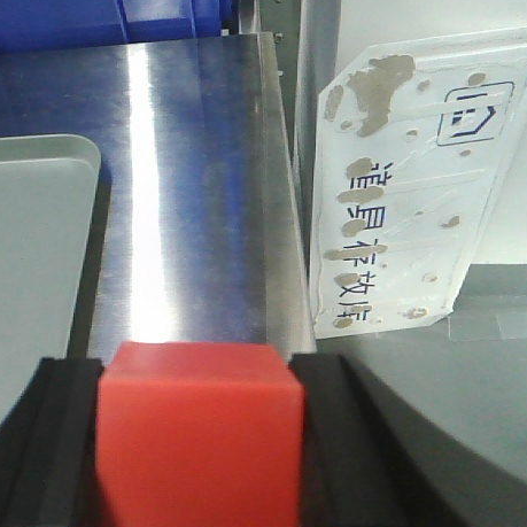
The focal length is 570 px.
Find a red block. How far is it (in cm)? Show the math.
Pixel: (199, 436)
Edge pixels: (97, 438), (301, 438)
Size in pixels = 301 - 97 = 204 px
Real size ≈ 3.2 cm
Depth = focal length * real size / size in pixels = 570 * 3.2 / 204 = 8.9 cm
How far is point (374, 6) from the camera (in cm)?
71.6
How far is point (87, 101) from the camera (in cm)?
48.3
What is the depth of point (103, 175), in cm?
41.8
